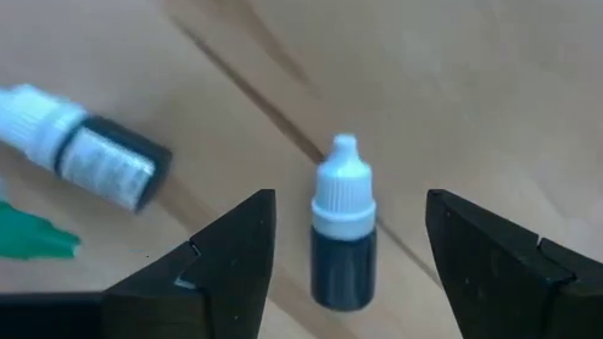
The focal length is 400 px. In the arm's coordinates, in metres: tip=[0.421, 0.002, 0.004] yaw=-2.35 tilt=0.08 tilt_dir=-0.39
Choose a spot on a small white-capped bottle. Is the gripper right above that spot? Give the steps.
Small white-capped bottle: pixel (98, 155)
Spot straight below the gripper: (361, 212)
Gap right in the picture ~ -0.067 m
Gap up in the picture ~ 0.018 m
Picture right, in the arm's axes = (cos(yaw), sin(yaw)) = (cos(-2.35), sin(-2.35)) = (-0.703, -0.711)
Picture up, in the arm's axes = (-sin(yaw), cos(yaw)) = (0.711, -0.703)
Move = gap right * picture right + gap up * picture up = -0.067 * (-0.703, -0.711) + 0.018 * (0.711, -0.703) = (0.060, 0.035) m
Goal = tip + move = (0.421, 0.002) + (0.060, 0.035) = (0.481, 0.037) m
Length of the move = sqrt(0.060**2 + 0.035**2) = 0.069 m
Lined up (within 0.02 m)? 0.069 >= 0.02, so no
